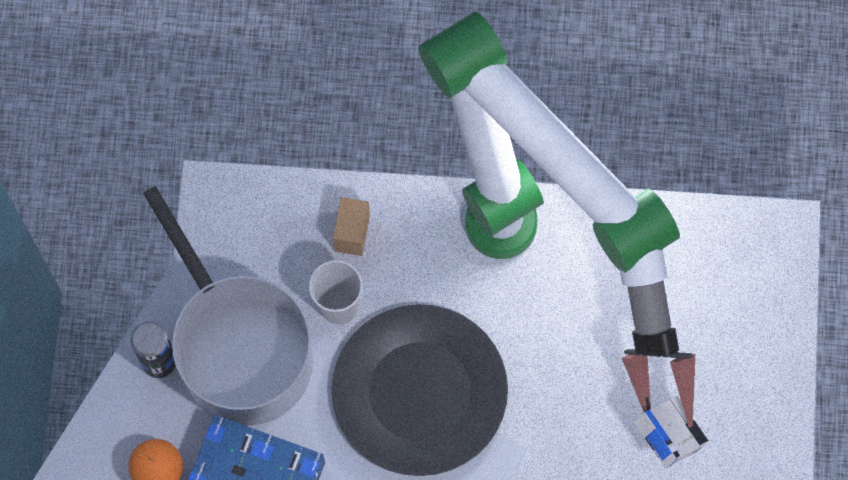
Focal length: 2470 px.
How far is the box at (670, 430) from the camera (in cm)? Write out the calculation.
Real span ≈ 8.2 cm
Endpoints: (654, 407), (687, 455)
Span in the image = √((687 − 654)² + (455 − 407)²) = 58 px
Distance = focal length × real span ÷ span in the image = 2470 × 8.2 ÷ 58 = 349.2 cm
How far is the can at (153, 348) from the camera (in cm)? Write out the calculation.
Real span ≈ 5.1 cm
Endpoints: (137, 357), (169, 341)
Span in the image = √((169 − 137)² + (357 − 341)²) = 36 px
Distance = focal length × real span ÷ span in the image = 2470 × 5.1 ÷ 36 = 349.9 cm
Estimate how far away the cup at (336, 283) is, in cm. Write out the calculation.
Real span ≈ 8.8 cm
Endpoints: (327, 319), (342, 261)
Span in the image = √((342 − 327)² + (319 − 261)²) = 60 px
Distance = focal length × real span ÷ span in the image = 2470 × 8.8 ÷ 60 = 362.3 cm
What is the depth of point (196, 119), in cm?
470.6
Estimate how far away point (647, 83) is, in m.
4.716
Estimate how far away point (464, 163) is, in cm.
467.2
